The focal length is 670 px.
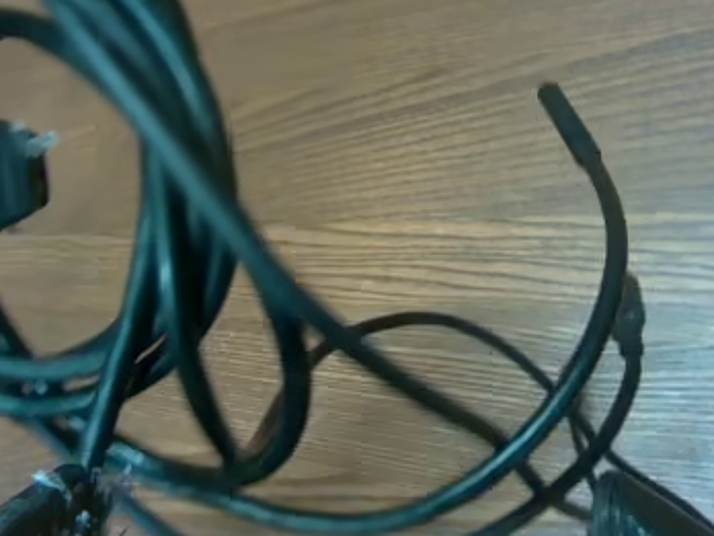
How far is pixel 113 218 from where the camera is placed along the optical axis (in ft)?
1.943

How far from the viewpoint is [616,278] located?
14.11 inches

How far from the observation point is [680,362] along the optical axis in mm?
336

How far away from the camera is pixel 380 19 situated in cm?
52.2

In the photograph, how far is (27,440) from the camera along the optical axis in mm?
543

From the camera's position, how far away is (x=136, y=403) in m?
0.500

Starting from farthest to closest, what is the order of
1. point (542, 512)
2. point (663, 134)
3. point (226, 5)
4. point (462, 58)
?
1. point (226, 5)
2. point (462, 58)
3. point (663, 134)
4. point (542, 512)

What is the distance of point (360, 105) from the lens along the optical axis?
0.499 m

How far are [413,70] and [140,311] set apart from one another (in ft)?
1.382

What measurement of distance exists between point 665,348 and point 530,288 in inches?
3.11

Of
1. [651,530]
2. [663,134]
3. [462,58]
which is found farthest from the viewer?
[462,58]

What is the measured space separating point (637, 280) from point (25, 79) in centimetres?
70.9

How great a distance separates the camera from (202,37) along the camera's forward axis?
2.055ft

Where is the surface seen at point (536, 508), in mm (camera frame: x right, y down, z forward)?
(92, 123, 343)

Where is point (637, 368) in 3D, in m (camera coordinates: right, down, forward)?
(0.145, 0.052, 0.345)

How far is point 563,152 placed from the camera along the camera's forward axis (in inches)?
16.01

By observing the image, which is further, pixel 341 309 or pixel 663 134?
pixel 341 309

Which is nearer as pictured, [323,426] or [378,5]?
[323,426]

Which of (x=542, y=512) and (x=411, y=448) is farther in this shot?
(x=411, y=448)

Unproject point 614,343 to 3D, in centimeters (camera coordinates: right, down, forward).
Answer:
(13.7, 4.0, 35.4)

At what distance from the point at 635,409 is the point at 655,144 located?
15.2 cm

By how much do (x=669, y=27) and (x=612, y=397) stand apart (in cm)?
22.9

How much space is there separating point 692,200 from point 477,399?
6.32 inches
